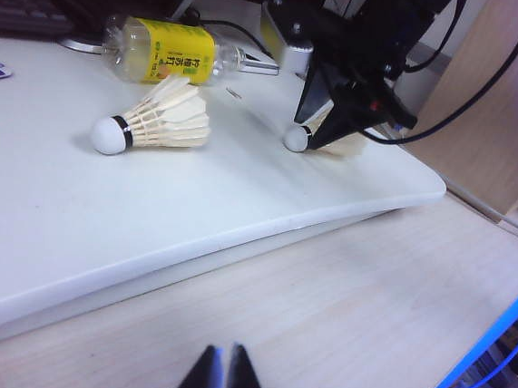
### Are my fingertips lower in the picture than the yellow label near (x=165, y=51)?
yes

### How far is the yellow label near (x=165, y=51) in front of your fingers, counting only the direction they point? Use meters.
0.38 m

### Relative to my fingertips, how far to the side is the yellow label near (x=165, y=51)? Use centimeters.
10 cm to the left

